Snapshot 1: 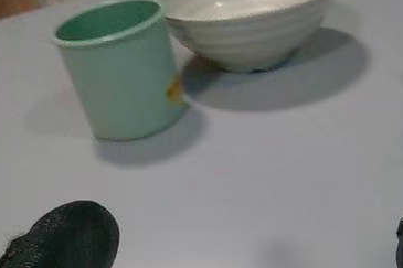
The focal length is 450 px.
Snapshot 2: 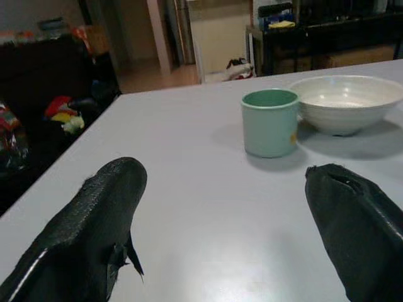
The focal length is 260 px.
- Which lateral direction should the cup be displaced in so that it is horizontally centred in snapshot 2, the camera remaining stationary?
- left
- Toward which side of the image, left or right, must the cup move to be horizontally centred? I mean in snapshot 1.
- right
